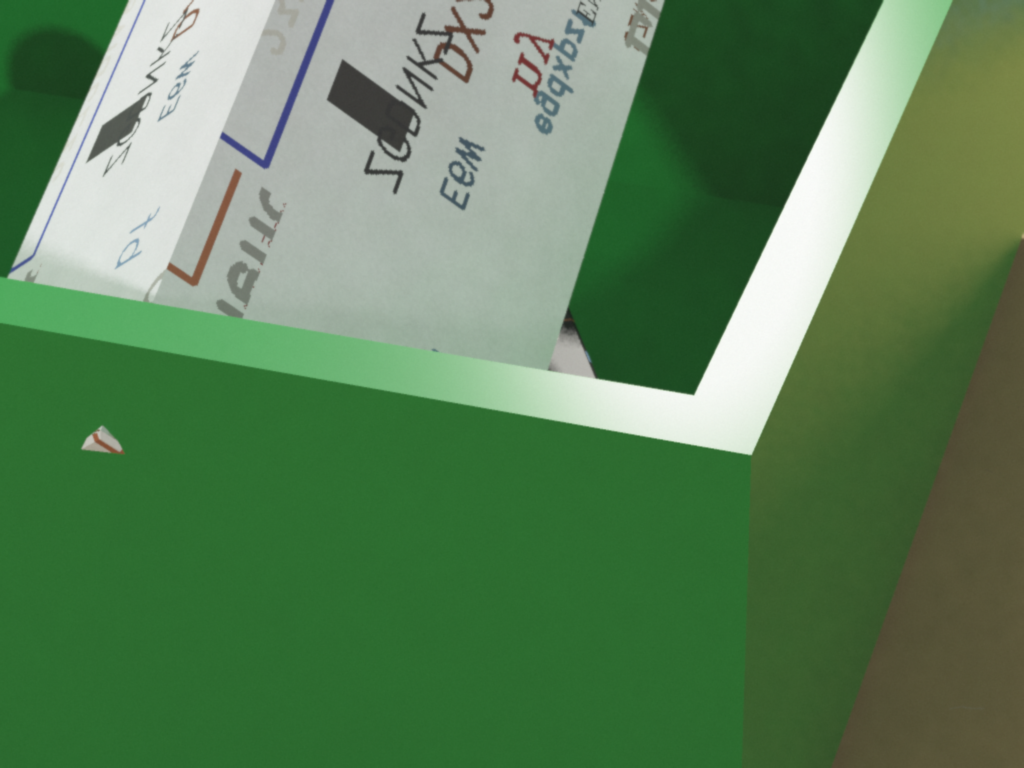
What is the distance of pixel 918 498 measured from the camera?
0.623 m

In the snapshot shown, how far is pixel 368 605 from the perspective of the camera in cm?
48.8

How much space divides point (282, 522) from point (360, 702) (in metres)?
0.036

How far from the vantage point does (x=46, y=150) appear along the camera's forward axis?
74.9 cm

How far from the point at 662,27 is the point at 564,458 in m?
0.263

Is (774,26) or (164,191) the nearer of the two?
(164,191)

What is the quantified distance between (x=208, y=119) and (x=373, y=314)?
0.141 feet

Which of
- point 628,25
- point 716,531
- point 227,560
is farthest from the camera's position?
point 628,25

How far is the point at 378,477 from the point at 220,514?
3.0 cm

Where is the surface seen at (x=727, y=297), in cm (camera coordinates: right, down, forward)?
(4.8, -1.9, 69.2)

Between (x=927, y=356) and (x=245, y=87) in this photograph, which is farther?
(x=927, y=356)

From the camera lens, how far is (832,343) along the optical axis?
498 millimetres

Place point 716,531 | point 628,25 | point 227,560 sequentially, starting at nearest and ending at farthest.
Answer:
point 716,531
point 227,560
point 628,25

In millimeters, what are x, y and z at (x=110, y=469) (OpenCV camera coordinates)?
(-63, 13, 490)

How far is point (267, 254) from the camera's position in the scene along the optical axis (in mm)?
515

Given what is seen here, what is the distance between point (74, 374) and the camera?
481mm

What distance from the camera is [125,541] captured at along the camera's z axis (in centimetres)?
49.7

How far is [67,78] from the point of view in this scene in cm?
76.7

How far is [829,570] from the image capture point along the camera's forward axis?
0.532 metres

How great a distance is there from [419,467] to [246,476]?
0.097 ft

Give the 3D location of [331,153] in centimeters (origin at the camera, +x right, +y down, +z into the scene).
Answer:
(-3.1, -3.9, 53.0)

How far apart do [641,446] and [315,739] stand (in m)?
0.089

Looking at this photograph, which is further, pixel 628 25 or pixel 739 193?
pixel 739 193
